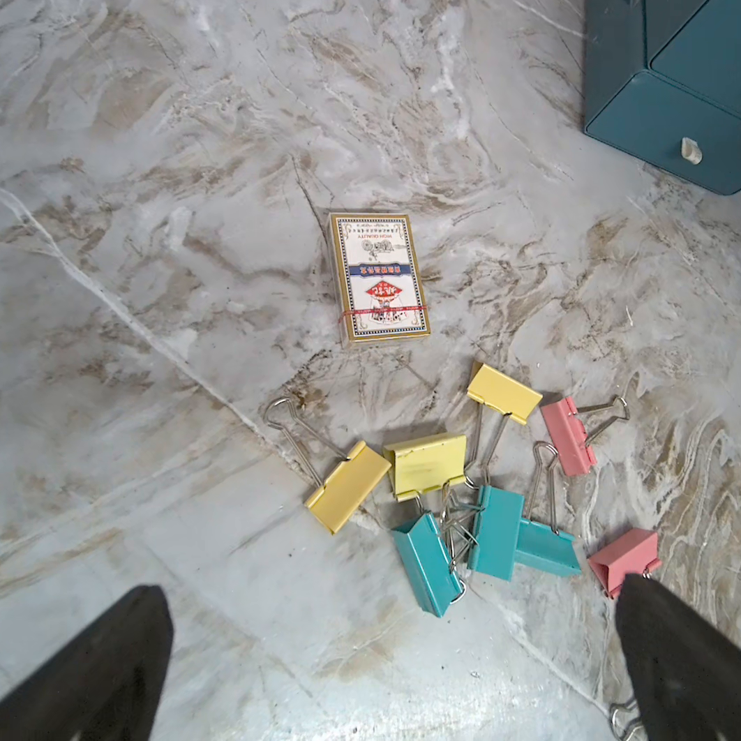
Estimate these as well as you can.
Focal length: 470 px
After rotating the frame by 180°, which direction from the pale yellow binder clip seen at <339, 495>, left or right, would you look to find the pink clip seen at <627, 556>?
left

Between the pink clip seen at <627, 556> and the pale yellow binder clip seen at <339, 495>, which has the smaller pixel column number, counting from the image's left edge: the pale yellow binder clip seen at <339, 495> or the pink clip seen at <627, 556>?
the pale yellow binder clip

